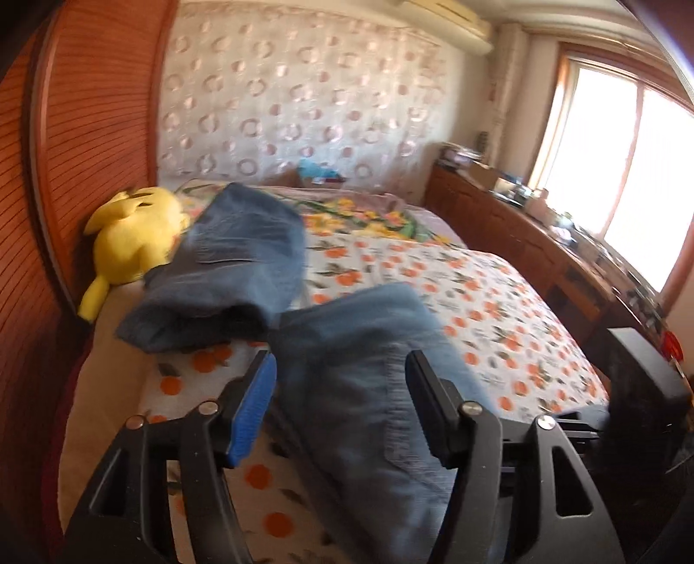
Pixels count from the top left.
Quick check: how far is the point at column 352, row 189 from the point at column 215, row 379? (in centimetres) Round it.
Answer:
About 220 centimetres
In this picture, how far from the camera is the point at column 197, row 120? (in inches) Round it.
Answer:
About 59 inches
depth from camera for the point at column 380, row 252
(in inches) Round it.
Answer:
About 19 inches
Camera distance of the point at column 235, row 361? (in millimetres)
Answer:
About 242 millimetres
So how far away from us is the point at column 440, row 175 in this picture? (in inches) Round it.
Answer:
About 84 inches
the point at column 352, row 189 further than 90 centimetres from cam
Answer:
Yes
